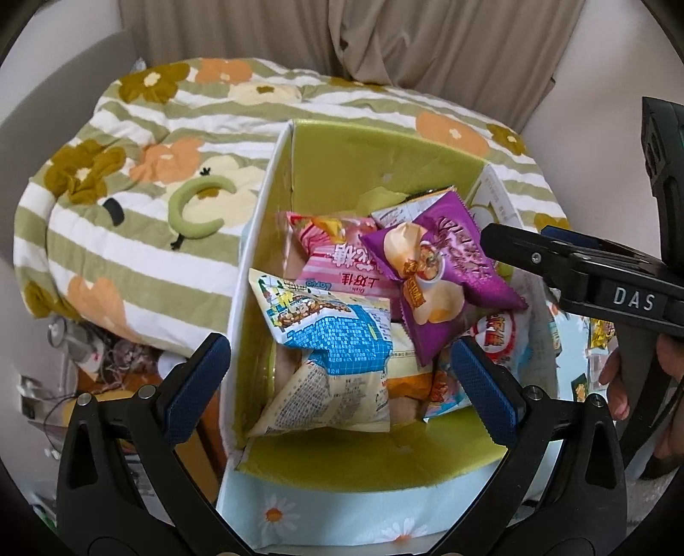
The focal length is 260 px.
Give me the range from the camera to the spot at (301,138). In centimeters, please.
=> 25.6 cm
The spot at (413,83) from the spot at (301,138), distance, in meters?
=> 1.174 m
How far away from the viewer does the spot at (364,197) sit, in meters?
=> 0.327 m
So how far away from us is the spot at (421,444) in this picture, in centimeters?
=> 17.1 cm
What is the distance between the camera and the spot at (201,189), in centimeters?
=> 57.9 cm
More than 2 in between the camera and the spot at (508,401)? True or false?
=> true
